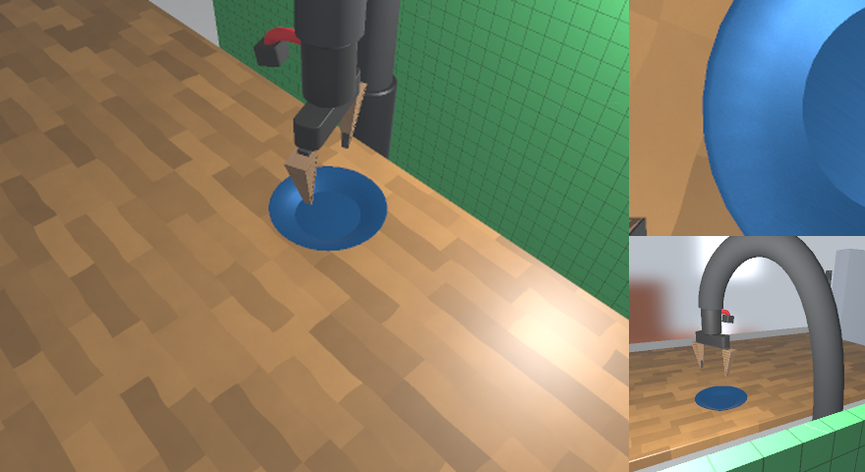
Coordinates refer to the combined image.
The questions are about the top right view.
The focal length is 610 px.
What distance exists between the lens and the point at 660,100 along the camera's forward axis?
263 mm

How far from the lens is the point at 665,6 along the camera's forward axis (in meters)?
0.253

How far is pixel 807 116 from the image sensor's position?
24.9cm

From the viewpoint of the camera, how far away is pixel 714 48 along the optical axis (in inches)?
9.13

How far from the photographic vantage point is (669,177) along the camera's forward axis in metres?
0.271

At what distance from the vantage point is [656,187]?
10.74 inches
